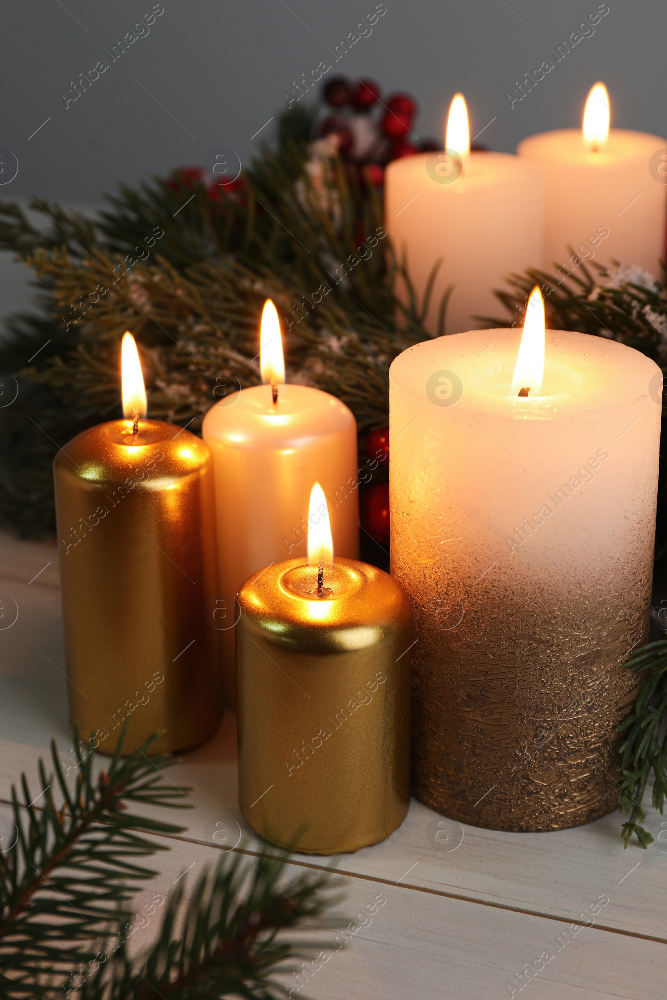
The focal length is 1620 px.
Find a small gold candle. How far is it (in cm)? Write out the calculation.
Location: (137, 577)
Endpoints: (128, 334), (158, 751)
Size in pixels = √((158 − 128)² + (751 − 334)²) = 418 px
True size ≈ 13.1 cm
Depth = focal length × true size ÷ size in pixels = 1620 × 13.1 ÷ 418 = 50.8 cm
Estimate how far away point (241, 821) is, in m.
0.491
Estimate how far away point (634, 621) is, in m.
0.480
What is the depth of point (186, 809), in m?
0.496
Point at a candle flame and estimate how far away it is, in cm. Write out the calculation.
Location: (531, 348)
Endpoints: (526, 395), (538, 286)
Size in pixels = √((538 − 526)² + (395 − 286)²) = 110 px
True size ≈ 3.1 cm
Depth = focal length × true size ÷ size in pixels = 1620 × 3.1 ÷ 110 = 45.7 cm
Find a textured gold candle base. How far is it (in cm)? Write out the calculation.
Location: (324, 705)
Endpoints: (316, 567), (326, 853)
Size in pixels = √((326 − 316)² + (853 − 567)²) = 286 px
True size ≈ 8.3 cm
Depth = focal length × true size ÷ size in pixels = 1620 × 8.3 ÷ 286 = 47.0 cm
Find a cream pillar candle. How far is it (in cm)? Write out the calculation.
Location: (277, 477)
Endpoints: (232, 705), (271, 303)
Size in pixels = √((271 − 232)² + (705 − 303)²) = 404 px
True size ≈ 12.9 cm
Depth = focal length × true size ÷ size in pixels = 1620 × 12.9 ÷ 404 = 51.7 cm
